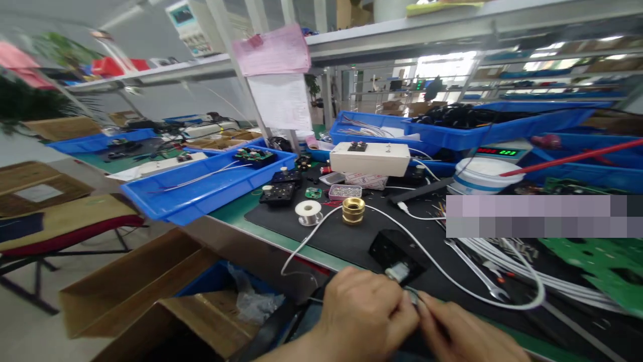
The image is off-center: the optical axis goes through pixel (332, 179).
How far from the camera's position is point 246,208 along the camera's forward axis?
481 millimetres

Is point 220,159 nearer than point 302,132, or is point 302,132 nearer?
point 220,159

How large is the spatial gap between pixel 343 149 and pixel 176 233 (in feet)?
3.308

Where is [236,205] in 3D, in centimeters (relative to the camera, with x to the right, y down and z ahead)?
(-30.3, 10.7, 49.1)

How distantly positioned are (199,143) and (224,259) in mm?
780

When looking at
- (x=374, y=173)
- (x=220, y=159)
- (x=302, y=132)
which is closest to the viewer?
(x=374, y=173)

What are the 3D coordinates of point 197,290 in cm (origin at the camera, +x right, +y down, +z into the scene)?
(-60.0, 64.8, 69.0)

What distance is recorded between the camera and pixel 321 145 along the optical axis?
671 mm

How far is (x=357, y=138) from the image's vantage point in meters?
0.583

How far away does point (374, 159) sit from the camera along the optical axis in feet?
1.310

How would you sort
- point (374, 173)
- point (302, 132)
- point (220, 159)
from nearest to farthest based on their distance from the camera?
point (374, 173) < point (220, 159) < point (302, 132)

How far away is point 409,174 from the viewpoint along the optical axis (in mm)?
523

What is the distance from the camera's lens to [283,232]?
1.198 ft

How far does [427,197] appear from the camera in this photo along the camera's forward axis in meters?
0.451

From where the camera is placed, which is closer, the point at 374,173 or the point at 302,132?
the point at 374,173

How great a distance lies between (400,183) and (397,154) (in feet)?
0.537

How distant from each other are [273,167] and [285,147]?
0.170 m

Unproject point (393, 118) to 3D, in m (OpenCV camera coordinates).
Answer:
(0.318, -0.428, 0.817)

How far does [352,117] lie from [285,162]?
447mm

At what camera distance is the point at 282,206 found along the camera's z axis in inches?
17.75

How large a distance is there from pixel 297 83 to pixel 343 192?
16.88 inches

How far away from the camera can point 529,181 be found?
0.395 metres
